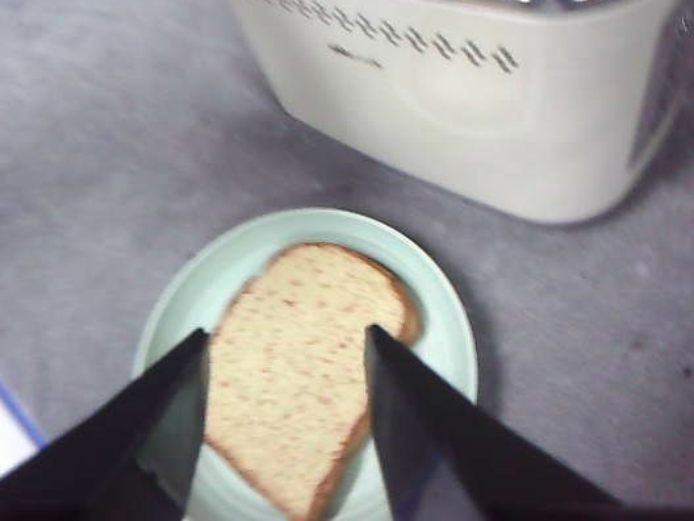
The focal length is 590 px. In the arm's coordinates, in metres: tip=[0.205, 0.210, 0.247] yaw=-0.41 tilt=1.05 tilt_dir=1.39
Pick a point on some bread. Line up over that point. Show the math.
Bread: at (287, 412)
Spot straight below the gripper: (448, 519)
Offset right in the image ≈ -0.076 m
Offset up in the image ≈ 0.052 m
Image right, in the arm's axes = (cos(yaw), sin(yaw)) = (cos(-0.41), sin(-0.41)) = (0.917, -0.399)
Image up, in the arm's axes = (-sin(yaw), cos(yaw)) = (0.399, 0.917)
Move = offset right * image right + offset up * image up = -0.076 * (0.917, -0.399) + 0.052 * (0.399, 0.917) = (-0.049, 0.078) m
Goal = tip + move = (0.205, 0.210) + (-0.049, 0.078) = (0.156, 0.288) m
Distance to move = sqrt((-0.049)^2 + 0.078^2) = 0.092 m
Lined up already (within 0.02 m)? 0.092 >= 0.02, so no
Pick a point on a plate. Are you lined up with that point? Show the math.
Plate: at (199, 294)
Spot straight below the gripper: (448, 519)
Offset right in the image ≈ -0.139 m
Offset up in the image ≈ 0.136 m
Image right, in the arm's axes = (cos(yaw), sin(yaw)) = (cos(-0.41), sin(-0.41)) = (0.917, -0.399)
Image up, in the arm's axes = (-sin(yaw), cos(yaw)) = (0.399, 0.917)
Move = offset right * image right + offset up * image up = -0.139 * (0.917, -0.399) + 0.136 * (0.399, 0.917) = (-0.073, 0.180) m
Goal = tip + move = (0.205, 0.210) + (-0.073, 0.180) = (0.132, 0.390) m
Distance to move = sqrt((-0.073)^2 + 0.180^2) = 0.194 m
Lined up (within 0.02 m)? 0.194 >= 0.02, so no
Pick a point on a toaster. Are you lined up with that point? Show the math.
Toaster: at (493, 41)
Spot straight below the gripper: (448, 519)
Offset right in the image ≈ 0.064 m
Offset up in the image ≈ 0.143 m
Image right, in the arm's axes = (cos(yaw), sin(yaw)) = (cos(-0.41), sin(-0.41)) = (0.917, -0.399)
Image up, in the arm's axes = (-sin(yaw), cos(yaw)) = (0.399, 0.917)
Move = offset right * image right + offset up * image up = 0.064 * (0.917, -0.399) + 0.143 * (0.399, 0.917) = (0.116, 0.106) m
Goal = tip + move = (0.205, 0.210) + (0.116, 0.106) = (0.321, 0.316) m
Distance to move = sqrt(0.116^2 + 0.106^2) = 0.157 m
Lined up (within 0.02 m)? 0.157 >= 0.02, so no
